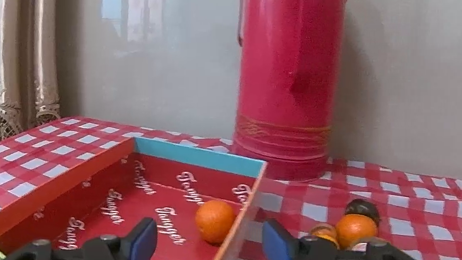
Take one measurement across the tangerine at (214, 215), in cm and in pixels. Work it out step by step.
Physical size ~ 3.9 cm
Edge pixels: (204, 239), (222, 201)
Apparent size = sqrt((222 - 204)**2 + (239 - 201)**2) = 42 px
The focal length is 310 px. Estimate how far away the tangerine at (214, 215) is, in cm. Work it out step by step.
Distance = focal length * physical size / apparent size = 310 * 3.9 / 42 = 28.8 cm
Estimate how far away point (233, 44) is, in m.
0.541
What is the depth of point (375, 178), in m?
0.430
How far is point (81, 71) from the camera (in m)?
0.683
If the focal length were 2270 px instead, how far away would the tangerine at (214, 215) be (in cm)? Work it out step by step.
Distance = focal length * physical size / apparent size = 2270 * 3.9 / 42 = 210.8 cm
